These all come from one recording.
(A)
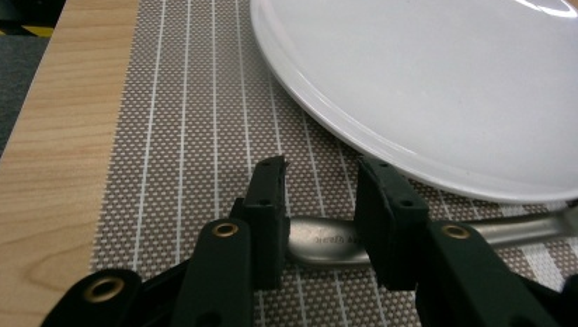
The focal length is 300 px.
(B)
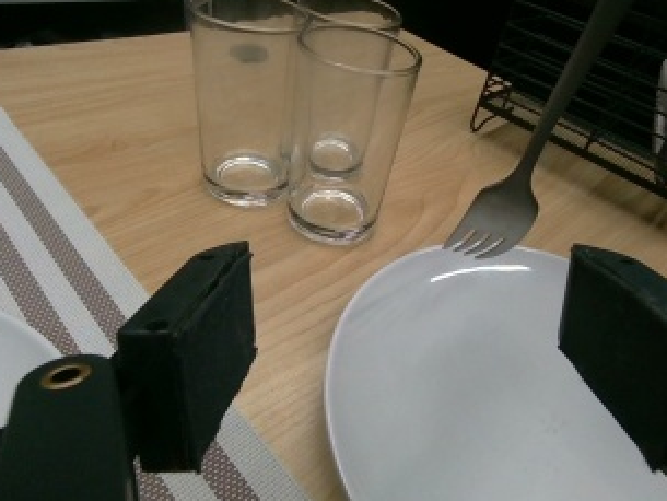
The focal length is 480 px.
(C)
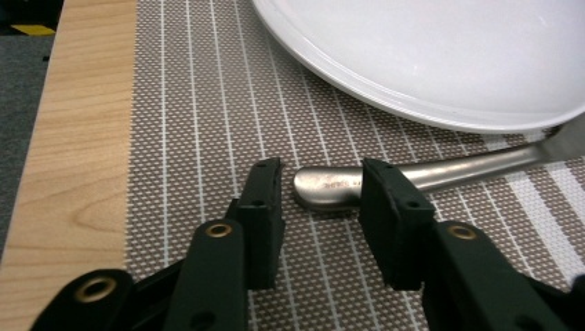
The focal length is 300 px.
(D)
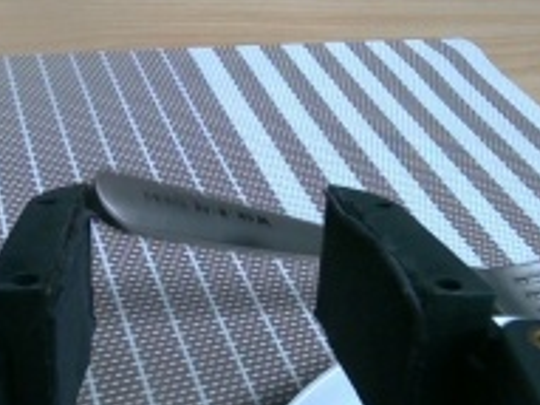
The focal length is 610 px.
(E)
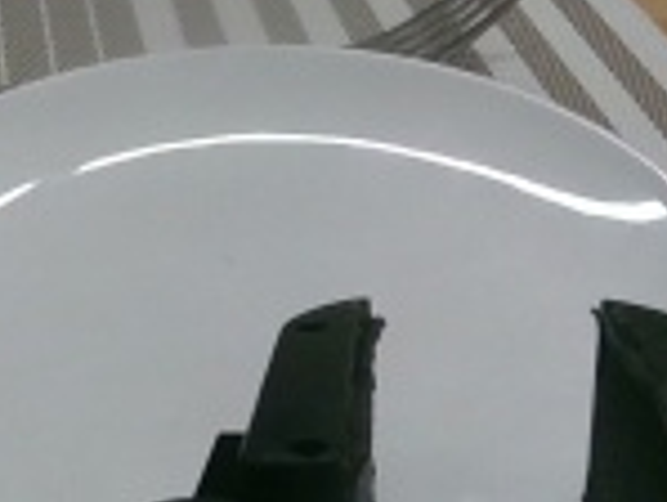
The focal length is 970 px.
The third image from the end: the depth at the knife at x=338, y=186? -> About 9.7 centimeters.
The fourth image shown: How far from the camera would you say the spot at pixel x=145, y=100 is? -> About 22.6 centimeters.
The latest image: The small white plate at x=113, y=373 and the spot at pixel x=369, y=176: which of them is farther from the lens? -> The spot at pixel x=369, y=176.
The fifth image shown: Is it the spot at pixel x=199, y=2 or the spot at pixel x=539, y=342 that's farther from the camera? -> The spot at pixel x=199, y=2.
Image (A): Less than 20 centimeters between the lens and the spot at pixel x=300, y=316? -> Yep.
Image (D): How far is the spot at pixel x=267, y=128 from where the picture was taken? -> About 23.4 centimeters.
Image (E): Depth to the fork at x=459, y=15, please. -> About 28.5 centimeters.
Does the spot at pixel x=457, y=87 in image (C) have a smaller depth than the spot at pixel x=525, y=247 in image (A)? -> Nope.
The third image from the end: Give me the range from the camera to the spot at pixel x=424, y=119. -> About 11.7 centimeters.
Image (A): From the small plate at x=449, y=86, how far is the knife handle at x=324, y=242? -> About 11.5 centimeters.
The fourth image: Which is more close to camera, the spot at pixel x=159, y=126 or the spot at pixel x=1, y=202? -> The spot at pixel x=1, y=202.
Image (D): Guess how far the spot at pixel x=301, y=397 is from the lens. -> About 13.5 centimeters.
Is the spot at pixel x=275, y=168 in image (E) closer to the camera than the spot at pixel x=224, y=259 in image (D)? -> Nope.
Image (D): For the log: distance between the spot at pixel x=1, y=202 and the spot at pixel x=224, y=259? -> About 6.9 centimeters.
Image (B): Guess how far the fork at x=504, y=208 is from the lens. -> About 16.3 centimeters.
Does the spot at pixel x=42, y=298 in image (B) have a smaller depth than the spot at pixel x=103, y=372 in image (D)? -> Nope.
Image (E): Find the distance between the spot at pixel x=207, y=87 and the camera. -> About 23.6 centimeters.
